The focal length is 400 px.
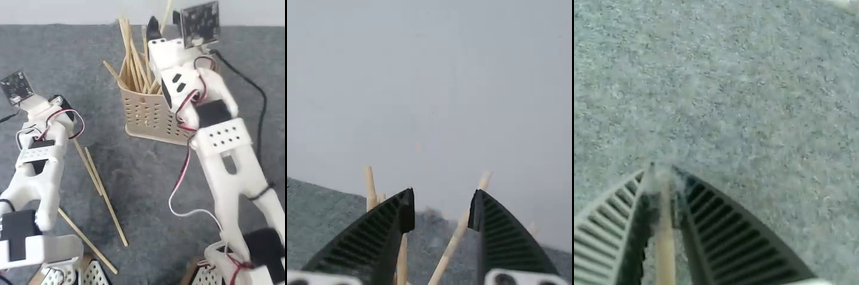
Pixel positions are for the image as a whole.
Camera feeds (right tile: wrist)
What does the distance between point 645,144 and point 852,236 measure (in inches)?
5.05

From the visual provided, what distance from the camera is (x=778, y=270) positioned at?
0.282 ft

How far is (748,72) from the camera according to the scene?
0.256 m

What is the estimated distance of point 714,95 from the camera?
23.6 centimetres

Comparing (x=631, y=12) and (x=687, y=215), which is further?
(x=631, y=12)

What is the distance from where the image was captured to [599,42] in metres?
0.213

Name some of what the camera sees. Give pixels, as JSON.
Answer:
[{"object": "chopstick", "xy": [662, 267]}]

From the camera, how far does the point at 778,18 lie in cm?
28.7

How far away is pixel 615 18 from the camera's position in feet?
0.738

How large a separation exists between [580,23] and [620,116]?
57 mm

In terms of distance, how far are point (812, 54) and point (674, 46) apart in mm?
106

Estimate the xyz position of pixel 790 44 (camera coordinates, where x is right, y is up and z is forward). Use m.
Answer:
(0.052, 0.069, 0.283)

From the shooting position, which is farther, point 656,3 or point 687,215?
point 656,3

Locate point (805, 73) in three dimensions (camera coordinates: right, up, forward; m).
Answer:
(0.061, 0.048, 0.278)

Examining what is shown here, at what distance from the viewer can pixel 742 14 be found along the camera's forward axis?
0.899 ft

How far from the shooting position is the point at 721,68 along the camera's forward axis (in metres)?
0.247

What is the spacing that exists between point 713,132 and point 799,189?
5.9 centimetres
